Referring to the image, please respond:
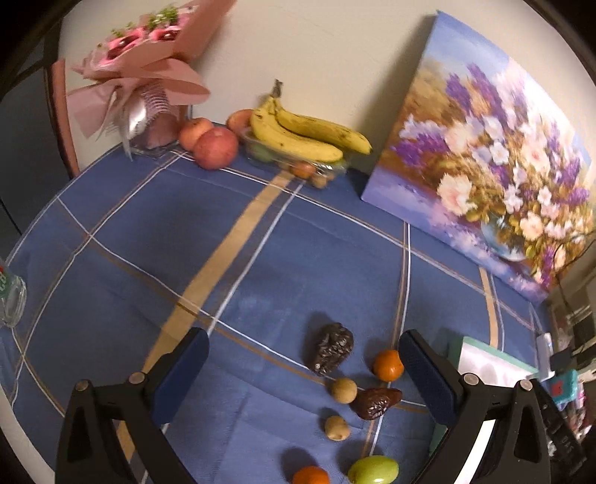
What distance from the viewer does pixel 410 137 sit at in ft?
0.94

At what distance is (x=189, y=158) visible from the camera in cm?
35.0

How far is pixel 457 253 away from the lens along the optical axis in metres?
0.37

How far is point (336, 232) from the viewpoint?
31.7cm

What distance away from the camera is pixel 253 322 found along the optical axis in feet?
0.73

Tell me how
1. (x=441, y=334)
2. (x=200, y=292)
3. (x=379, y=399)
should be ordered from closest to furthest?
(x=379, y=399), (x=200, y=292), (x=441, y=334)

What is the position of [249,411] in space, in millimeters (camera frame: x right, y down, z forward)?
(-48, 137, 173)

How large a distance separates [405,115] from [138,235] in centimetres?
41.8

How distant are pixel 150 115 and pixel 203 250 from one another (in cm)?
23.4

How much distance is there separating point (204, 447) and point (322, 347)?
0.499ft

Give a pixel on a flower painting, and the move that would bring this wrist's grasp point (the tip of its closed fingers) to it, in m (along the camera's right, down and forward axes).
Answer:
(483,175), offset (0.308, -0.180, 0.142)

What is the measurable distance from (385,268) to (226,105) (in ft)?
1.48

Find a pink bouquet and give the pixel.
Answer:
(144, 62)

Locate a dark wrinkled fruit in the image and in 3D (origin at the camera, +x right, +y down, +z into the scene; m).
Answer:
(332, 353), at (0.029, 0.087, 0.203)

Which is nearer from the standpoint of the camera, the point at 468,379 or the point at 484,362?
the point at 468,379

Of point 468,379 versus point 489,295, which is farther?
point 489,295

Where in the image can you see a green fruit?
[373, 469]

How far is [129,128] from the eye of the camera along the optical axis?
222mm

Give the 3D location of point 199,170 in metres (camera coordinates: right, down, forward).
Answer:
(-0.170, -0.153, 0.335)

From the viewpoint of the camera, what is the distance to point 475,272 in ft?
1.15

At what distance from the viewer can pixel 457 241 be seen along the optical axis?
0.36 metres
